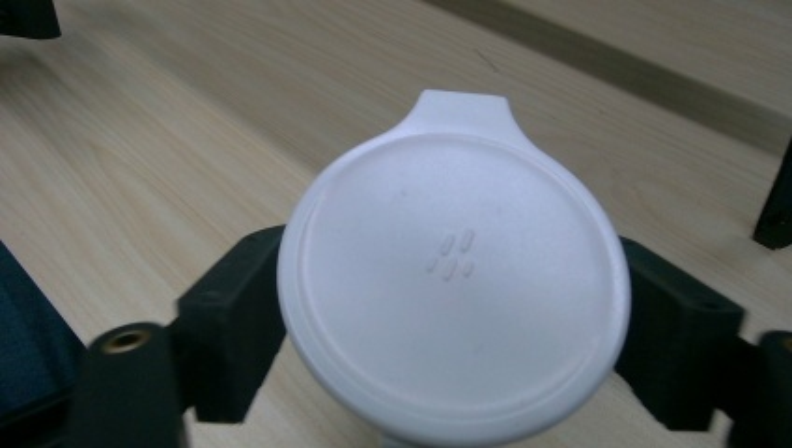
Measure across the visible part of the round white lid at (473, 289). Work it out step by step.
Actual size ≈ 6.4 cm
Edge pixels: (279, 289), (628, 289)
Apparent size = 628 - 279 = 349 px
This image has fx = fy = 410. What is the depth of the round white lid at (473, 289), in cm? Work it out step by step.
Depth = focal length * actual size / apparent size = 410 * 6.4 / 349 = 7.5 cm
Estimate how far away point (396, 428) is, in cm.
6.4
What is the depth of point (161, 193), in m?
0.295
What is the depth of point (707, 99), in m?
0.351
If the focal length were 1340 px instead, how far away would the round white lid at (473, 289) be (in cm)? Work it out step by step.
Depth = focal length * actual size / apparent size = 1340 * 6.4 / 349 = 24.6 cm
